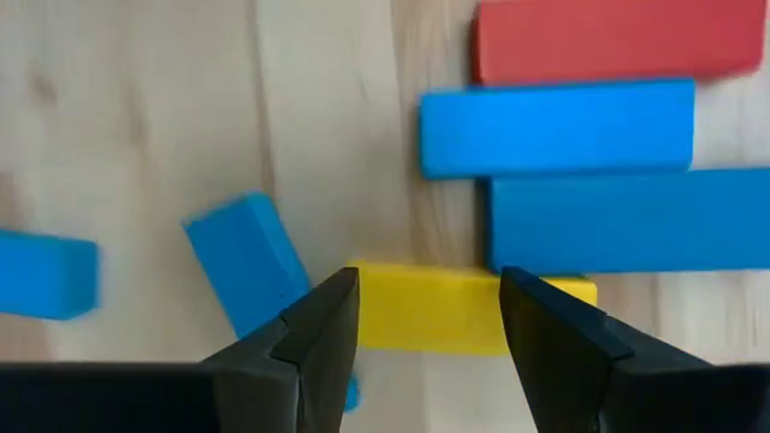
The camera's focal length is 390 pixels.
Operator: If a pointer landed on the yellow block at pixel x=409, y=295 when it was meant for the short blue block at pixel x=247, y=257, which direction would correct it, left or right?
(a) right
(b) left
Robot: (b)
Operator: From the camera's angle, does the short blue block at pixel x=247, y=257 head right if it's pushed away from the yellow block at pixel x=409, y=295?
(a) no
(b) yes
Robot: (a)
